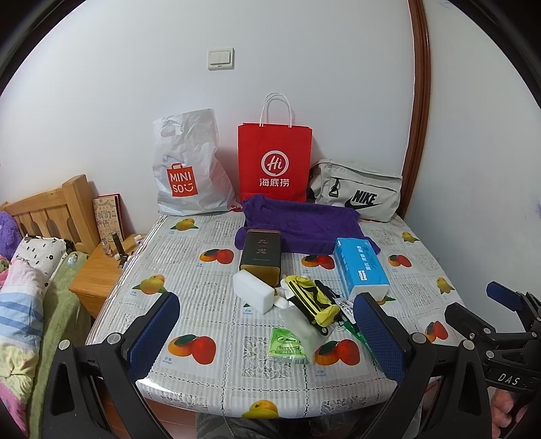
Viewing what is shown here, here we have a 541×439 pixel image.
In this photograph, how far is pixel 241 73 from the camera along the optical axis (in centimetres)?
54.3

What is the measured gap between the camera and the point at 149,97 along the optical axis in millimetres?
544

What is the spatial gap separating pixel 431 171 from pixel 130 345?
97.2 cm

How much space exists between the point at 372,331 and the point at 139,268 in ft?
1.641

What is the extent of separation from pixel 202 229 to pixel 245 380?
1.401ft

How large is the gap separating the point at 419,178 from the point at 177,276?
975 millimetres

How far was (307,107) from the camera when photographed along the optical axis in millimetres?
625

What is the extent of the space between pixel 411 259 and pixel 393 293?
0.176m

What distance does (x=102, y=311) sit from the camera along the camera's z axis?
314 mm

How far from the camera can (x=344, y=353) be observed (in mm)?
298

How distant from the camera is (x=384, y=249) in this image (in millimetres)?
544

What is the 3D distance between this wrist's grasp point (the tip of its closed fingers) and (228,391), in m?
0.233

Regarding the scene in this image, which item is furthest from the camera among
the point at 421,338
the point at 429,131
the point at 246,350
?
the point at 429,131

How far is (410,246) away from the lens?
1.850ft

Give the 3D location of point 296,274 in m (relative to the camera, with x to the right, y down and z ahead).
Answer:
(0.066, 0.090, 0.459)

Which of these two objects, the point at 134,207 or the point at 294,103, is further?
the point at 134,207

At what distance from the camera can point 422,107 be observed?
562 mm

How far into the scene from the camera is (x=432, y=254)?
25.55 inches

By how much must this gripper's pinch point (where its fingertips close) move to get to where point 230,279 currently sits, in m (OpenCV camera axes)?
(-0.078, 0.062, 0.304)

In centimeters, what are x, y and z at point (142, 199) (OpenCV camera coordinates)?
(-53.3, -15.2, 76.6)

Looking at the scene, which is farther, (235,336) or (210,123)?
(210,123)

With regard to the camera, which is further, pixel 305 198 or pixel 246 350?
pixel 305 198

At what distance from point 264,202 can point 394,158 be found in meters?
0.616

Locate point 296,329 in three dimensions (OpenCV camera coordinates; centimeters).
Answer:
(4.4, 14.4, 29.2)

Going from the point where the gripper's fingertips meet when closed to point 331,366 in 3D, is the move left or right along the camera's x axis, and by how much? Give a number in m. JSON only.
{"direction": "right", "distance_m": 0.105}

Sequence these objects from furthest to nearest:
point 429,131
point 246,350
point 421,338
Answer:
point 429,131 > point 246,350 > point 421,338

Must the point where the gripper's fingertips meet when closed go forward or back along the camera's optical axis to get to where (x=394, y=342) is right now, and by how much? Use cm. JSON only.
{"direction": "back", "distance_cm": 6.6}
